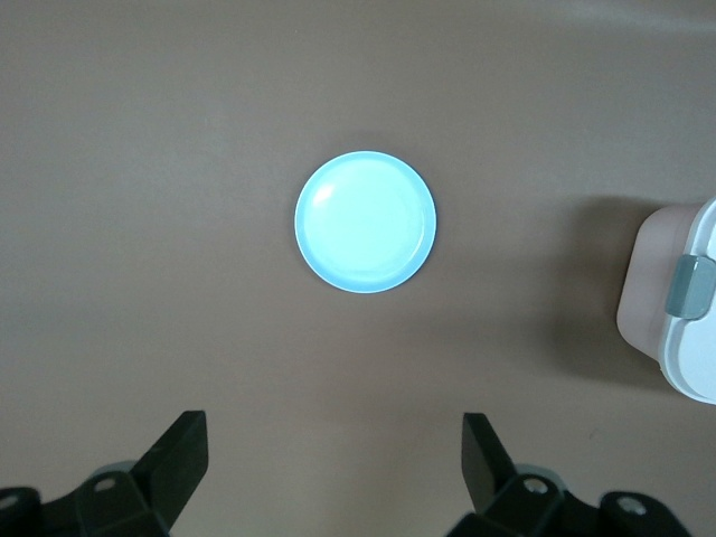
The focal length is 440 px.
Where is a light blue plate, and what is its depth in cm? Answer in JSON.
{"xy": [366, 223], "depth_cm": 58.6}
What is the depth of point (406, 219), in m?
0.584
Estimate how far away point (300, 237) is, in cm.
57.8
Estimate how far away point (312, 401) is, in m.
0.623
